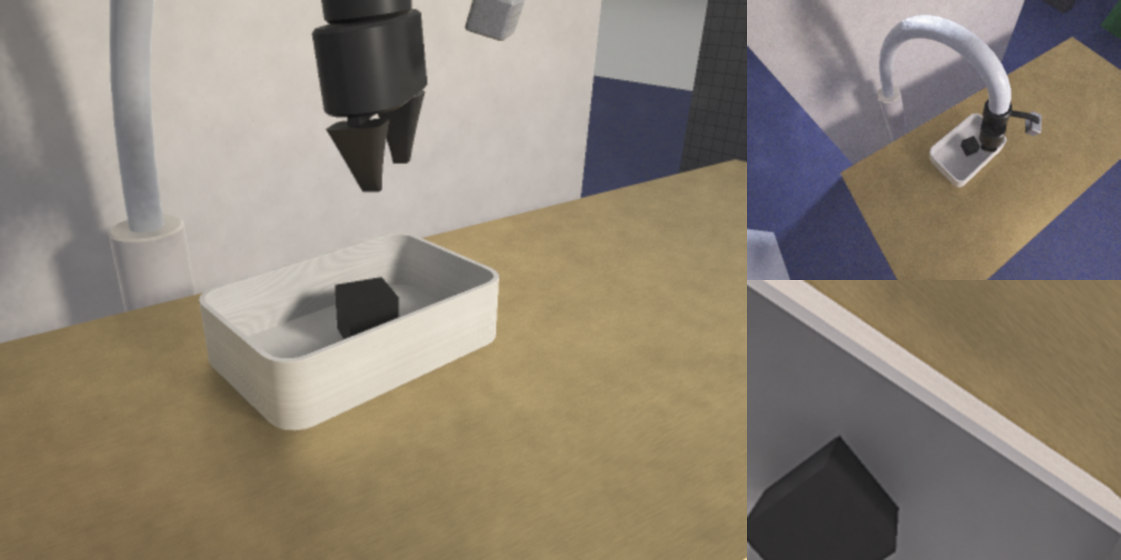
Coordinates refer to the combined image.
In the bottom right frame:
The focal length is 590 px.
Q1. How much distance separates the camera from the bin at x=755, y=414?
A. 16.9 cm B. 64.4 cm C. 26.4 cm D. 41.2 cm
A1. C

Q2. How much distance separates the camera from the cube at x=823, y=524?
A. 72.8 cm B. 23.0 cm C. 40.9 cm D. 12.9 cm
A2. B

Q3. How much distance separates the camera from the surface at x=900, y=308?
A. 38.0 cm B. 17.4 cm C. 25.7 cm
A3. C

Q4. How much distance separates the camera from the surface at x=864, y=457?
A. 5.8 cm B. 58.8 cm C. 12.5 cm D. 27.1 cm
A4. D

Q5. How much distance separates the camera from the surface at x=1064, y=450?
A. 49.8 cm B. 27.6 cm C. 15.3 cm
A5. B

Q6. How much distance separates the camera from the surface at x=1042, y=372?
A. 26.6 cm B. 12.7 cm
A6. A

